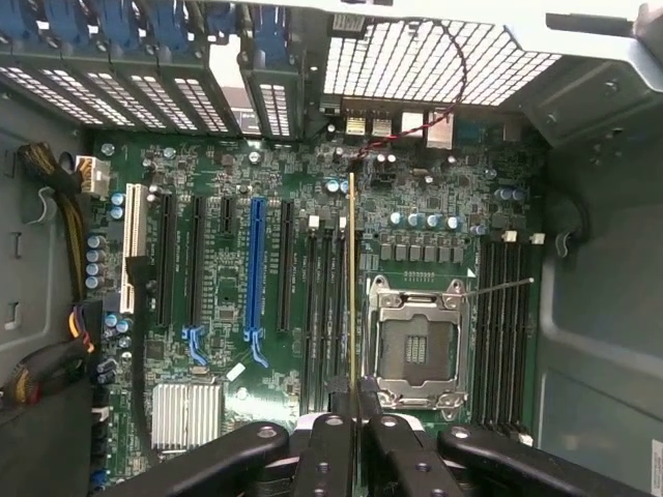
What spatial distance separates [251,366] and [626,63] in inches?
10.49

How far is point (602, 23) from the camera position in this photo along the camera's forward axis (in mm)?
165

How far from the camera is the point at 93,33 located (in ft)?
0.553

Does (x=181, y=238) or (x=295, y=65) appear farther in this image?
(x=181, y=238)

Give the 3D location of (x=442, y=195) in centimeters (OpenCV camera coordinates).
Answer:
(8.2, -4.3, 29.7)

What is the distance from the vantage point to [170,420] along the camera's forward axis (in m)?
0.275

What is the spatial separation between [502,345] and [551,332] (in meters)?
0.035

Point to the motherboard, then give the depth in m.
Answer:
[415, 196], 0.296 m

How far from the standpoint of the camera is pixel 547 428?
288 millimetres

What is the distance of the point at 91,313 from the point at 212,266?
0.083 meters

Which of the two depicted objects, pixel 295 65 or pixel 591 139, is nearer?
pixel 295 65

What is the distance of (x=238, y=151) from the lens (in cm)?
28.8

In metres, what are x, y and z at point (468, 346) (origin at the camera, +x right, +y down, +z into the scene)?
(0.101, 0.068, 0.298)

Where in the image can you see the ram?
(353, 289)

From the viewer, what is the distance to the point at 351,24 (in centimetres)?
15.4

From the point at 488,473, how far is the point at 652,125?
0.193m

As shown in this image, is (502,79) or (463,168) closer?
(502,79)

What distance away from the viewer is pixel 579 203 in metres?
0.264

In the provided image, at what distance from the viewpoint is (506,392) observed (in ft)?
0.968
